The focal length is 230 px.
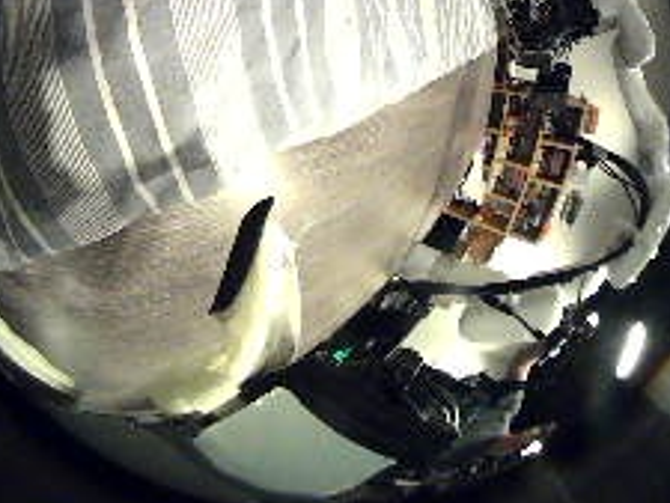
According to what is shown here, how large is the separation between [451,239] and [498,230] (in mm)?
546

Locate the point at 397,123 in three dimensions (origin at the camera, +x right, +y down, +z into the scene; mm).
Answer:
(57, -103, 172)

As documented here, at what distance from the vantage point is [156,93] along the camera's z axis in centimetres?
4.0

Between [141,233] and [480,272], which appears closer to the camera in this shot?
[141,233]

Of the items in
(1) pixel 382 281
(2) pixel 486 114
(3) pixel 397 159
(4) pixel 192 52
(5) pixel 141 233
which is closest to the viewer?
(4) pixel 192 52

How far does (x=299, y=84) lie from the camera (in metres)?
0.067

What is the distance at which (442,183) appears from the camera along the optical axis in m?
0.399

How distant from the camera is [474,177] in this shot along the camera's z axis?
1.533 metres

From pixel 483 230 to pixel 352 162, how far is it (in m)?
2.895

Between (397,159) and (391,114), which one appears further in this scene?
(397,159)

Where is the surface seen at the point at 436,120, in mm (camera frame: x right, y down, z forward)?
(133, -146, 239)

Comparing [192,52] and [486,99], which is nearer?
[192,52]

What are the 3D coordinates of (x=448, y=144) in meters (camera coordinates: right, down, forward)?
(0.191, -0.152, 0.326)

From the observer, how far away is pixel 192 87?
4.5 centimetres

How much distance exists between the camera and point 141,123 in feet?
0.140

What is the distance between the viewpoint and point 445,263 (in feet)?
1.709

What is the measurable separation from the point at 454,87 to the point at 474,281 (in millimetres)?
401

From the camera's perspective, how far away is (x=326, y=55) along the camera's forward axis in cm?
6.6

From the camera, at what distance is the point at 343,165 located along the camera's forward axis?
14.9cm

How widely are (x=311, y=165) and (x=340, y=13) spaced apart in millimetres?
86

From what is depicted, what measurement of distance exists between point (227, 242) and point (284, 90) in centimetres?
8.5

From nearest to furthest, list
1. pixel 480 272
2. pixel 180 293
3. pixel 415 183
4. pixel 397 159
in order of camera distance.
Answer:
pixel 180 293
pixel 397 159
pixel 415 183
pixel 480 272

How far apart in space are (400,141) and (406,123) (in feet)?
0.060
